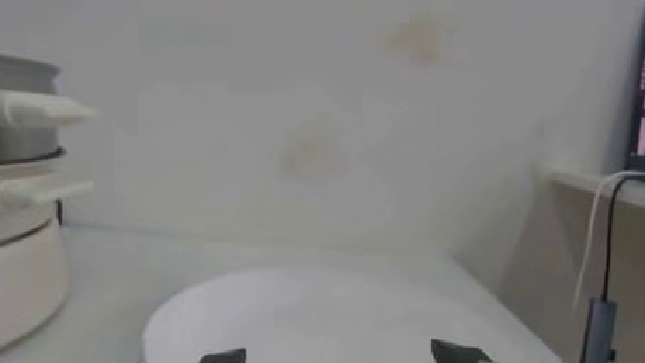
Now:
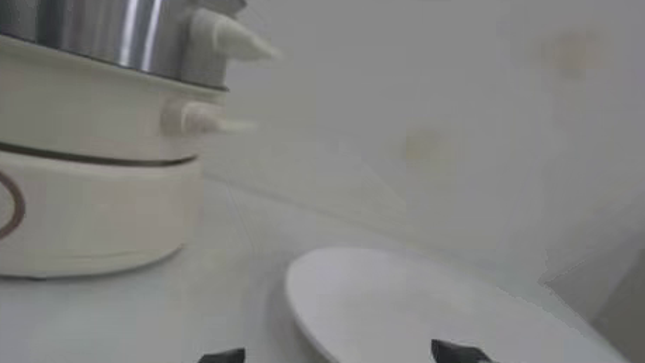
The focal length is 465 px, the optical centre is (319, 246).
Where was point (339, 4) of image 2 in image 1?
[190, 37]
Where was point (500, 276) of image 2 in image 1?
[404, 261]
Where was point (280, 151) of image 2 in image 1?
[168, 188]
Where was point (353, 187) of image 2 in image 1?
[247, 208]
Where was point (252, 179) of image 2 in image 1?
[147, 221]
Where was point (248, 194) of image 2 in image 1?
[144, 237]
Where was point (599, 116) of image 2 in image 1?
[459, 93]
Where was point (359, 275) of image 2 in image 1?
[241, 299]
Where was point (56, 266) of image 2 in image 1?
out of view
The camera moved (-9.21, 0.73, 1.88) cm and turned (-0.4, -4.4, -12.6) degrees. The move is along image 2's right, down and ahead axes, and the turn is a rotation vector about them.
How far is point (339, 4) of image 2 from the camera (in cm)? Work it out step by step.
Same point in image 1: (190, 37)
Lens distortion: small
With the camera's turn undone = (190, 37) rotated by (0.4, 4.4, 12.6) degrees = (275, 17)
Disparity in x = 275 − 339 = -64 px
Pixels from centre = 275 − 319 = -44 px
Depth = (focal length × move right − pixels from centre × move ahead) ÷ disparity = (465 × (-9.21) − (-44) × 1.88) ÷ (-64) = (-4282.65 − (-82.72)) ÷ (-64) = -4199.93 ÷ (-64) = 65.6 cm
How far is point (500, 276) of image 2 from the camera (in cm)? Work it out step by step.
Same point in image 1: (404, 261)
Lens distortion: small
With the camera's turn undone = (404, 261) rotated by (0.4, 4.4, 12.6) degrees = (436, 280)
Disparity in x = 436 − 500 = -64 px
Pixels from centre = 436 − 319 = 117 px
Depth = (focal length × move right − pixels from centre × move ahead) ÷ disparity = (465 × (-9.21) − 117 × 1.88) ÷ (-64) = (-4282.65 − 219.96) ÷ (-64) = -4502.61 ÷ (-64) = 70.4 cm
